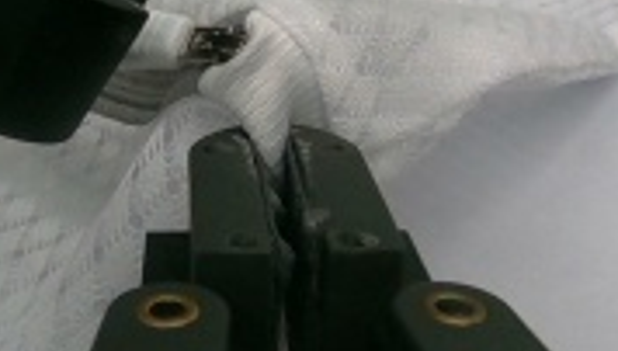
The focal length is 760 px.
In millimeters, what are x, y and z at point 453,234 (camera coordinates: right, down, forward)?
(31, 13, 169)

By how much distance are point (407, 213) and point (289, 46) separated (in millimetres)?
68

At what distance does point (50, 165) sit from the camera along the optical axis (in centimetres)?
16.5

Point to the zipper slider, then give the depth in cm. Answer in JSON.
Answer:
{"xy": [216, 43], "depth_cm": 11.4}

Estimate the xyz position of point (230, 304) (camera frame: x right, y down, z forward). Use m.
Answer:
(-0.008, 0.013, 0.077)

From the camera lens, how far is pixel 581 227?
6.93 inches

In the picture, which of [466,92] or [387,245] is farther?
[466,92]

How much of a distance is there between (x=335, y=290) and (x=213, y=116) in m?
0.05

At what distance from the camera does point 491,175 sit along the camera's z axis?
0.18 meters

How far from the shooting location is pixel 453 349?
0.07m

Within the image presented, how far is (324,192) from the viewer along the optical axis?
8.9 cm

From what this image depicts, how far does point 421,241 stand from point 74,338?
7.9cm

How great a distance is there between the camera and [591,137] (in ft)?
0.64

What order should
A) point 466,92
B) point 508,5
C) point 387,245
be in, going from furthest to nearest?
1. point 508,5
2. point 466,92
3. point 387,245

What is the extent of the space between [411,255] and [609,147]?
12.5 centimetres

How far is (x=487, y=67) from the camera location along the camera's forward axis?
0.506 feet

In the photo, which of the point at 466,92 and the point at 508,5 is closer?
the point at 466,92

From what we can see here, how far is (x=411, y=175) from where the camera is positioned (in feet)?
0.58
